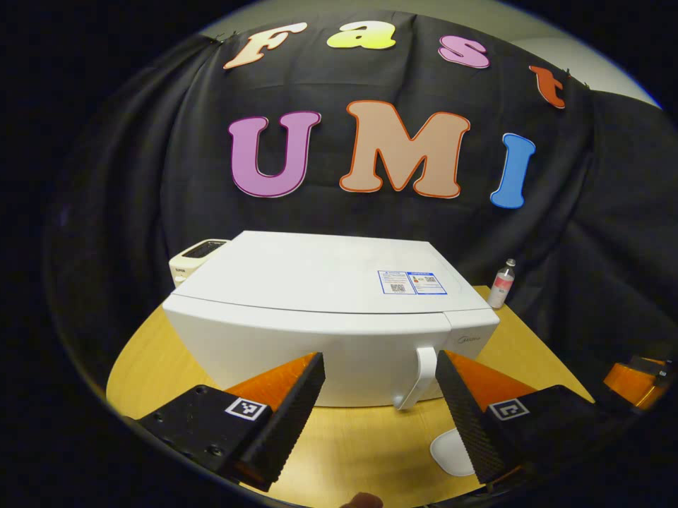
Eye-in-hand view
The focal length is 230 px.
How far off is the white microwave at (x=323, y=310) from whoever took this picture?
212 mm

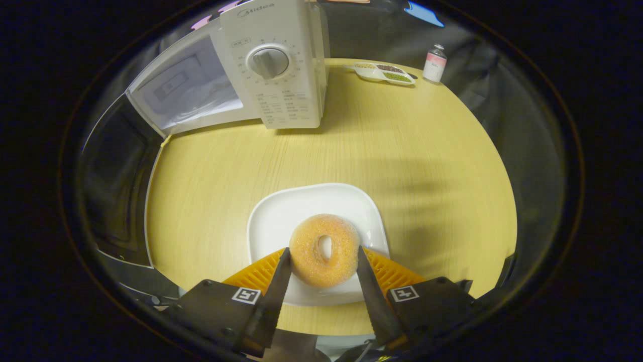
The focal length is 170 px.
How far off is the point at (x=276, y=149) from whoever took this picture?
216 mm

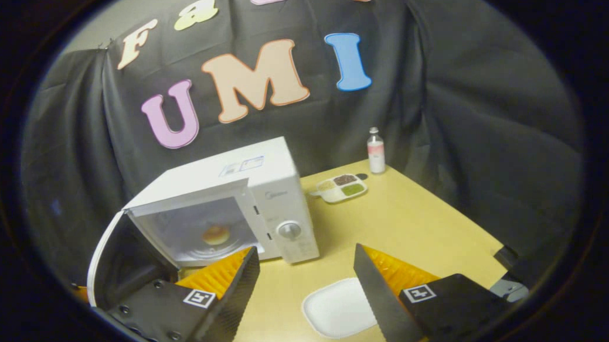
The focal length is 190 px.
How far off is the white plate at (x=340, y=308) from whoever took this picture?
244 mm

